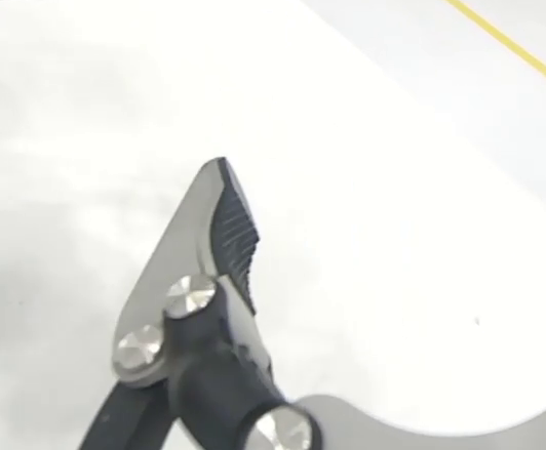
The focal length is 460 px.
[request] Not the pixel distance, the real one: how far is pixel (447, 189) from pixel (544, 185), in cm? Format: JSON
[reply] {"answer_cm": 124.9}
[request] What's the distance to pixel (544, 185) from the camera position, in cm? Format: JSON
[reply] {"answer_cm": 145.7}
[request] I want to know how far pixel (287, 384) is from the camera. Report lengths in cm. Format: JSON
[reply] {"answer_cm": 34.9}
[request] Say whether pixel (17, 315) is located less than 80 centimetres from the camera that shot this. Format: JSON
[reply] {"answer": true}
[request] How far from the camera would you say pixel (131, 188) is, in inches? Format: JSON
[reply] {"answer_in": 16.8}
